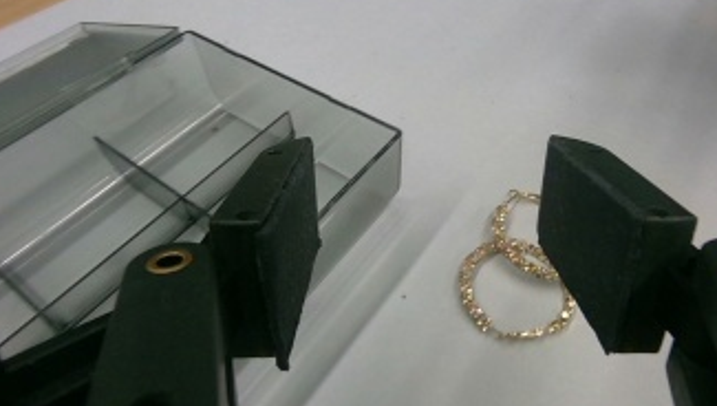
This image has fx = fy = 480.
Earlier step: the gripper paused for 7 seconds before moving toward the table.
Please determine whether the earrings at (515, 281) is closer to the camera than the point at (464, 153). True or false?
True.
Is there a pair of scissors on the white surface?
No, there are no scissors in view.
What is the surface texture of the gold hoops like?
The gold hoops have a bumpy, sparkly texture.
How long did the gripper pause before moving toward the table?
The gripper paused for 7 seconds.
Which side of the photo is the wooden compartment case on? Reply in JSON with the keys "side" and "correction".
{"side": "left", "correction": "The case is see-through and looks like plastic, not wood."}
